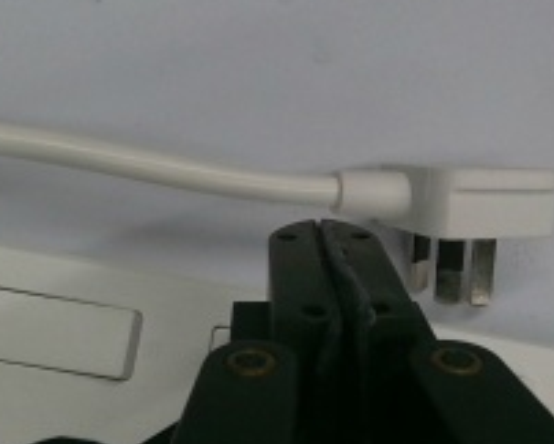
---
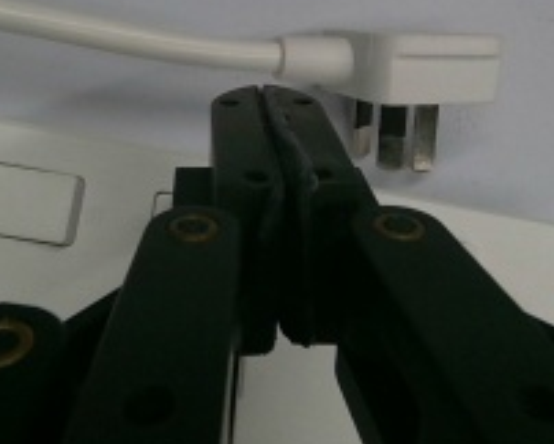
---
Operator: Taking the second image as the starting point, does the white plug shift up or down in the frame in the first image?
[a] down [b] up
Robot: [a] down
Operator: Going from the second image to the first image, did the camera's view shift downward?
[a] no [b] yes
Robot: [a] no
